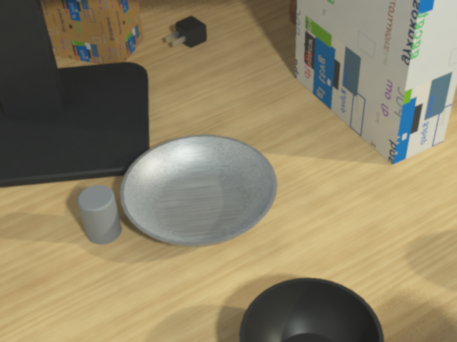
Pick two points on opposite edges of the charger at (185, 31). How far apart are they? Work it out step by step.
True size: about 3.3 cm
Edge pixels: (180, 20), (192, 47)
Size in pixels = sqrt((192 - 180)^2 + (47 - 20)^2) = 30 px
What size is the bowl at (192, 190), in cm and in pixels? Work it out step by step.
True size: about 12.7 cm
Edge pixels: (121, 190), (276, 190)
Size in pixels = 276 - 121 = 155 px
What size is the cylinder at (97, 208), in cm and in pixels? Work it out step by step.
True size: about 4.8 cm
Edge pixels: (92, 185), (106, 243)
Size in pixels = sqrt((106 - 92)^2 + (243 - 185)^2) = 60 px
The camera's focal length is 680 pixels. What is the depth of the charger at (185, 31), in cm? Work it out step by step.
Depth = focal length * true size / size in pixels = 680 * 3.3 / 30 = 74.8 cm
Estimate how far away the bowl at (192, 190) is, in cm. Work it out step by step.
Depth = focal length * true size / size in pixels = 680 * 12.7 / 155 = 55.7 cm
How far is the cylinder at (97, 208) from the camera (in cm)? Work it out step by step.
Depth = focal length * true size / size in pixels = 680 * 4.8 / 60 = 54.4 cm
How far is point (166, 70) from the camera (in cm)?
72.4
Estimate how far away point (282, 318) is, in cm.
47.5
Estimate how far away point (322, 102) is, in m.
0.672
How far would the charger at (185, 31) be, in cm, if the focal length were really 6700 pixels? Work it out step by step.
Depth = focal length * true size / size in pixels = 6700 * 3.3 / 30 = 737.0 cm
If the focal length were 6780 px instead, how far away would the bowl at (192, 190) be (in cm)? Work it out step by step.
Depth = focal length * true size / size in pixels = 6780 * 12.7 / 155 = 555.5 cm
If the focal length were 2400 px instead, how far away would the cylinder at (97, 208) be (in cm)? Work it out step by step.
Depth = focal length * true size / size in pixels = 2400 * 4.8 / 60 = 192.0 cm
